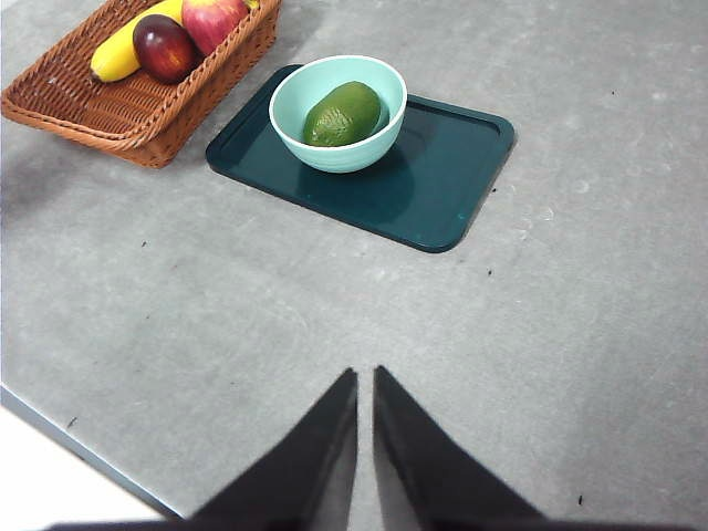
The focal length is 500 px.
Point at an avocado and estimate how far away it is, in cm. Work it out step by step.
Position in the image: (341, 114)
Opposite edges: (304, 131), (380, 101)
Size in the image = √((380 − 304)² + (131 − 101)²) = 82 px
Physical size ≈ 7.4 cm
Distance from the camera = focal length × physical size / size in the image = 500 × 7.4 / 82 = 45.1 cm
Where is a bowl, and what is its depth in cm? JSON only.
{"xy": [290, 105], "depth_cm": 45.7}
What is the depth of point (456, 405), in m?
0.34
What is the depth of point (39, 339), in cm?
40.3
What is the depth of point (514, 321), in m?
0.37
